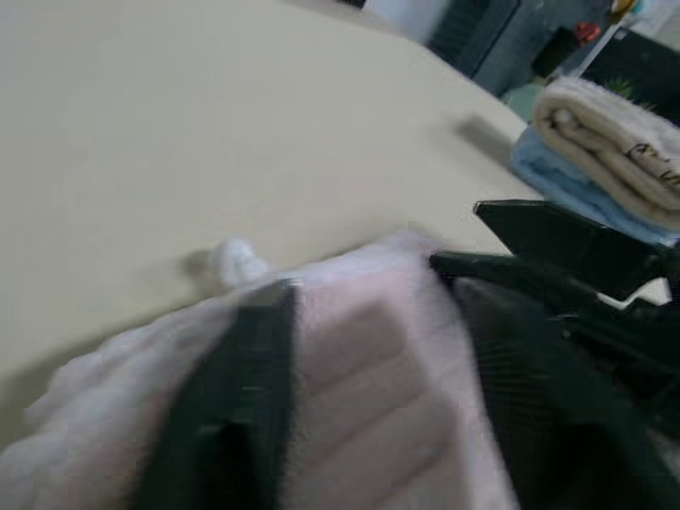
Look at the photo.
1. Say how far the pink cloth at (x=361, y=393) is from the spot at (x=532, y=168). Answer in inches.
13.4 inches.
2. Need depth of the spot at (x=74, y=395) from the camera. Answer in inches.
3.1 inches.
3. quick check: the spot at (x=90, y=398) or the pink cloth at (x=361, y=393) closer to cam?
The spot at (x=90, y=398).
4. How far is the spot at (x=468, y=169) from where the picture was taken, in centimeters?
31.9 centimeters.
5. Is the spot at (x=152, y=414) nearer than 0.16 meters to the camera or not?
Yep.
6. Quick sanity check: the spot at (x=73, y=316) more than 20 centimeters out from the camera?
Nope.
